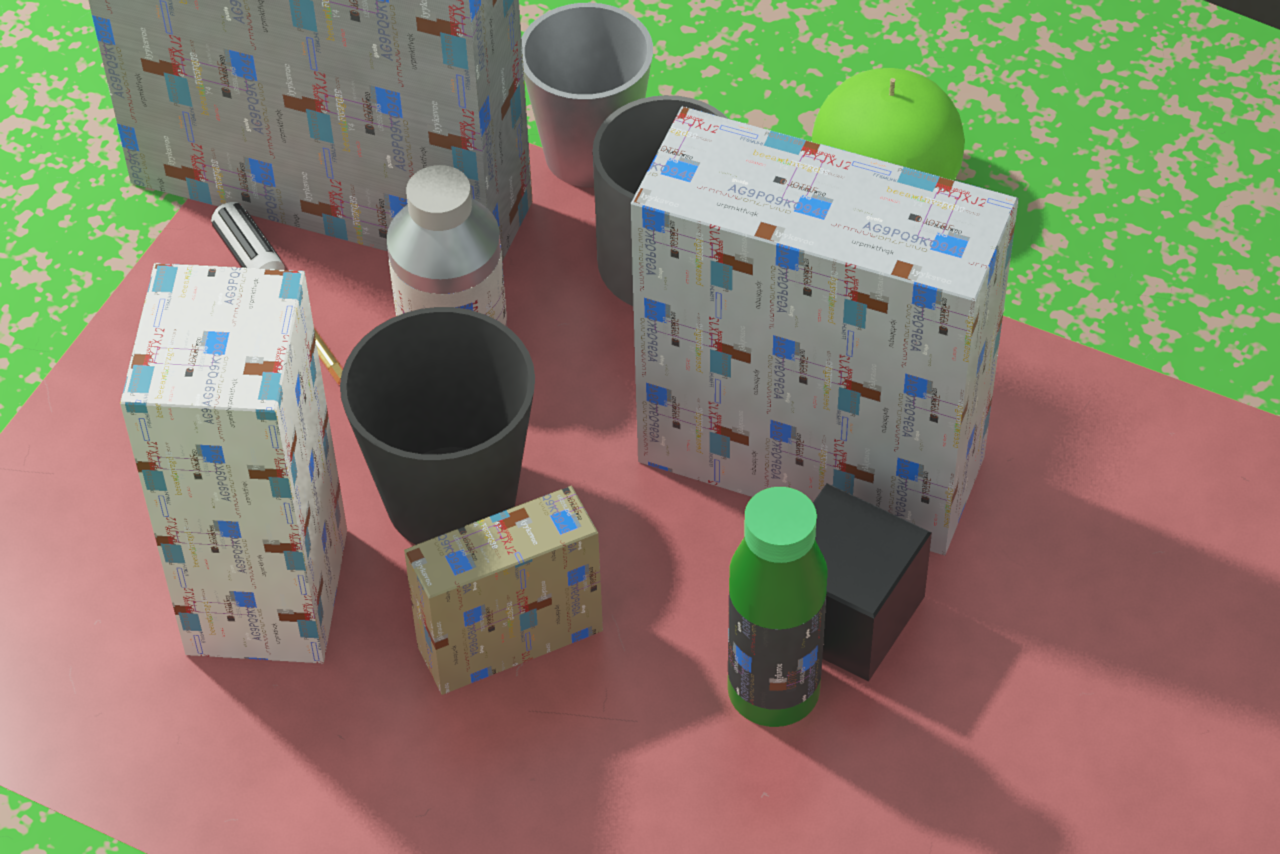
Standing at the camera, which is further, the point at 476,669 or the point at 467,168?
the point at 467,168

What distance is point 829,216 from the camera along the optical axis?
123.7 centimetres

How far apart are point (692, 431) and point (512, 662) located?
0.14 metres

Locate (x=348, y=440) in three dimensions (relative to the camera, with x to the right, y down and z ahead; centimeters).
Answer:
(-14.2, 0.7, 140.4)

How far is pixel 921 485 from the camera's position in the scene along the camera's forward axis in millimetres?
1320

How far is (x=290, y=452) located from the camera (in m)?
1.21

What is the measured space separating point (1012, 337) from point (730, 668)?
257 millimetres

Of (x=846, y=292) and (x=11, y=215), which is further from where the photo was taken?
(x=11, y=215)

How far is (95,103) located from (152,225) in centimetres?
9.6

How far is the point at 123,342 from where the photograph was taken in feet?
4.74

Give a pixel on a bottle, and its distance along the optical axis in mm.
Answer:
(445,248), 1360 mm

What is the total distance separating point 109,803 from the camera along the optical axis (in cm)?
128.2

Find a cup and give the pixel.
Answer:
[582,66]

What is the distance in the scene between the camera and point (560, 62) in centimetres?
149.4

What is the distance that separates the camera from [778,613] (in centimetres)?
122.8

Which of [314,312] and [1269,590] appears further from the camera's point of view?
[314,312]

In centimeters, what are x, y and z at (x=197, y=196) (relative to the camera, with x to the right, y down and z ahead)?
(-23.0, -12.0, 149.6)

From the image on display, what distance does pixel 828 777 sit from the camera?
1.28 m

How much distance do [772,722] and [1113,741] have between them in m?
0.15
